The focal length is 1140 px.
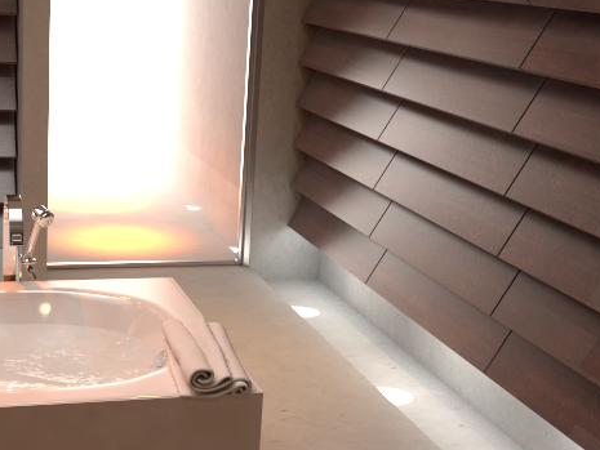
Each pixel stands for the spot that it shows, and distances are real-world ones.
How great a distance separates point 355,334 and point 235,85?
129 cm

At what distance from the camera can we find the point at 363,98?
15.3 ft

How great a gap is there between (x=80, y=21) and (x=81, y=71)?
215 millimetres

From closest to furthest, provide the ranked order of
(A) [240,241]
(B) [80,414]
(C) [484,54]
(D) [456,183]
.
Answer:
(B) [80,414], (C) [484,54], (D) [456,183], (A) [240,241]

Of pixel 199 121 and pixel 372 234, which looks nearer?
pixel 372 234

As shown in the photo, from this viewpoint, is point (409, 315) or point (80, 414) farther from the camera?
point (409, 315)

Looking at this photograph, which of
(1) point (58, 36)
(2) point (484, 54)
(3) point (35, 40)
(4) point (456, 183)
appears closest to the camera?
(2) point (484, 54)

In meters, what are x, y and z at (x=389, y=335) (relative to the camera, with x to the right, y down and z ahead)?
(0.36, 0.46, 4.72)

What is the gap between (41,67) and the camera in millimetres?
4361

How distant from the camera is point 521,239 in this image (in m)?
3.45

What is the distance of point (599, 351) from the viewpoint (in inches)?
121

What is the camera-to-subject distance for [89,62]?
4.95 m

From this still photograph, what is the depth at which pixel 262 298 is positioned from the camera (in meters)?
4.89

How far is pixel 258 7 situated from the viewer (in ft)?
16.7

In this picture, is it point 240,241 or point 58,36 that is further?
point 240,241

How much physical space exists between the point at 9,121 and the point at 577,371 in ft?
8.45

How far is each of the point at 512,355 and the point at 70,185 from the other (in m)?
2.33

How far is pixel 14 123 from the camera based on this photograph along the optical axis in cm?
469

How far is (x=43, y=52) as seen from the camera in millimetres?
4350

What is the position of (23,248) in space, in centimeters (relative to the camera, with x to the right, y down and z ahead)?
(-110, 9, 450)

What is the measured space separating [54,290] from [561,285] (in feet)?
4.58

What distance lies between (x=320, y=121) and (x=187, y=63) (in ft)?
2.12

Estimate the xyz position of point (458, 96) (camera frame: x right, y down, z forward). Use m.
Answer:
(0.52, -0.42, 3.80)
